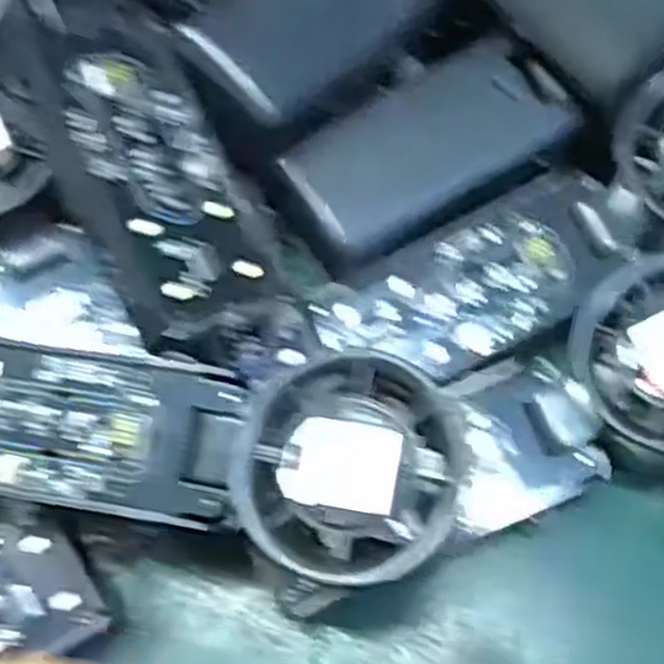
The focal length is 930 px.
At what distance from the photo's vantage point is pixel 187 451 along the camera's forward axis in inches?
10.11

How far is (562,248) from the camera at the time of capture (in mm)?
304

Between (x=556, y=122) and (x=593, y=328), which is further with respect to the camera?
(x=556, y=122)

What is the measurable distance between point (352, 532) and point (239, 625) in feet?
0.297

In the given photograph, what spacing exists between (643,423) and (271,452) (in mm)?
110

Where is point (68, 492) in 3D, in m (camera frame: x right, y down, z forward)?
(-0.072, 0.044, 0.257)

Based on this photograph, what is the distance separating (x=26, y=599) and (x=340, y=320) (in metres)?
0.130

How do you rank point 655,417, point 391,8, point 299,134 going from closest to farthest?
point 655,417
point 299,134
point 391,8

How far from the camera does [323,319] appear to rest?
310 mm

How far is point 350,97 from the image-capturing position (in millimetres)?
301

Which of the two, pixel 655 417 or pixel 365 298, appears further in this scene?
pixel 365 298

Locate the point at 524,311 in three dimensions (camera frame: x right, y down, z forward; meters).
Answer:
(0.063, -0.007, 0.300)

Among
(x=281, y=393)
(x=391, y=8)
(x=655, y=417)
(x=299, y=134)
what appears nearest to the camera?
(x=281, y=393)

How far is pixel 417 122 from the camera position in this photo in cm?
30.2

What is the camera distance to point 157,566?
30.7cm

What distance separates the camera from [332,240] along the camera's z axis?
0.294 meters

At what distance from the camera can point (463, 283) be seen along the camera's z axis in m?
0.306

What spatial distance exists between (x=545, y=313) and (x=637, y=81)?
0.077m

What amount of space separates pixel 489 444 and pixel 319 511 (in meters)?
0.074

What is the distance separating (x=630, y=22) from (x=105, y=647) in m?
0.259

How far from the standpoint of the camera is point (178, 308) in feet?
0.886

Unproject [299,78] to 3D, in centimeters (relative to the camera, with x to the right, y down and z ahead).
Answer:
(-1.0, -8.0, 30.1)

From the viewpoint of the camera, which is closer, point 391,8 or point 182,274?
point 182,274
